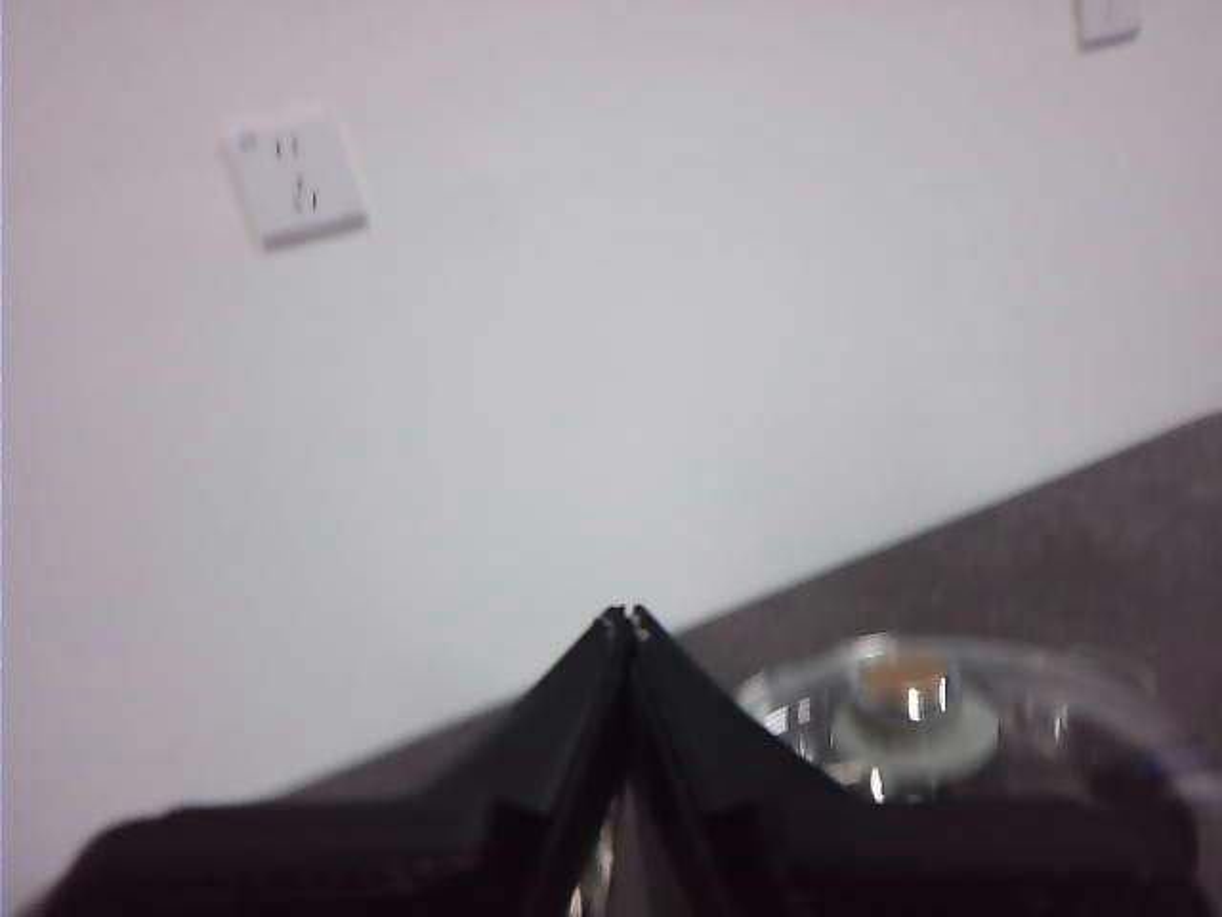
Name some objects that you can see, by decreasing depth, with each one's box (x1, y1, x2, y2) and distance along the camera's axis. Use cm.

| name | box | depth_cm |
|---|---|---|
| white wall socket | [225, 118, 367, 248] | 67.7 |
| glass pot lid | [737, 634, 1193, 804] | 37.3 |

